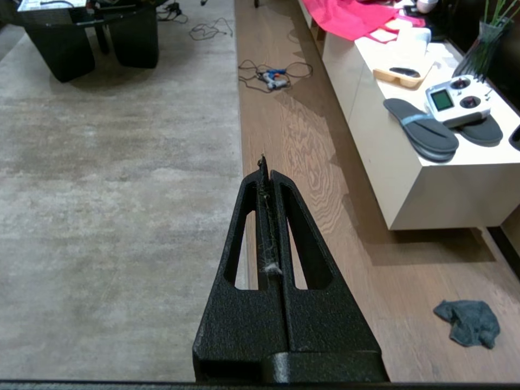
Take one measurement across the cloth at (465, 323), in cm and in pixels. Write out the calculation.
Real size ≈ 13.4 cm
Opposite edges: (464, 346), (468, 300)
Size in the image = √((468 − 464)² + (346 − 300)²) = 46 px
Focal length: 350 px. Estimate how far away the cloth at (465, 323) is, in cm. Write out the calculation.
Distance from the camera = focal length × real size / size in the image = 350 × 13.4 / 46 = 102.0 cm
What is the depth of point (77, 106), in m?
1.780
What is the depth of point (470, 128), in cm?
98.8
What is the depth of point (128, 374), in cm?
95.6
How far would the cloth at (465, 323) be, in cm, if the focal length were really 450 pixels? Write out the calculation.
Distance from the camera = focal length × real size / size in the image = 450 × 13.4 / 46 = 131.1 cm
